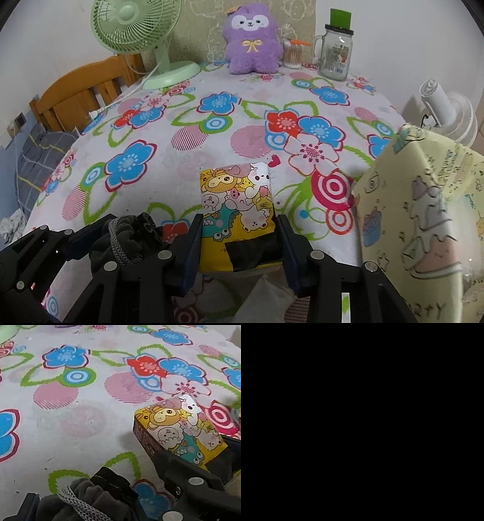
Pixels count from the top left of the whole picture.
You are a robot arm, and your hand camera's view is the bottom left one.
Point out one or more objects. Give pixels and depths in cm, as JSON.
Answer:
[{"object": "pack", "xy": [177, 428], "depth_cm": 14.0}]

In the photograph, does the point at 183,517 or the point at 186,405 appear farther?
the point at 186,405

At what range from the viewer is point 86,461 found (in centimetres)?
17.7

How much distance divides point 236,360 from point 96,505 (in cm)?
40.1

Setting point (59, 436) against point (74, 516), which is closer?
point (74, 516)

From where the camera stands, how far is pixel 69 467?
0.560ft

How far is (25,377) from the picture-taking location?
267 mm

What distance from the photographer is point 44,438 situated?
191 mm

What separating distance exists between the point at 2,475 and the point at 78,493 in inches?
4.10

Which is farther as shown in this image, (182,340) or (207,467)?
(182,340)

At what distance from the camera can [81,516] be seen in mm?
86

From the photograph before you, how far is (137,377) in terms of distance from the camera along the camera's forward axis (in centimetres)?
27.5

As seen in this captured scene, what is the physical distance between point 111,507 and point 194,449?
6.8cm

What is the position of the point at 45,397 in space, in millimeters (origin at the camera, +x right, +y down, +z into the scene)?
(-87, -31, 236)

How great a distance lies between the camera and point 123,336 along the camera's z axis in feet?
1.256

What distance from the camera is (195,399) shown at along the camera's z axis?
25.1cm

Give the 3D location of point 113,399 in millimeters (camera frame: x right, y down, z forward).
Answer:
(-8, -27, 239)

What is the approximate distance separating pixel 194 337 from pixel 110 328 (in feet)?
0.594
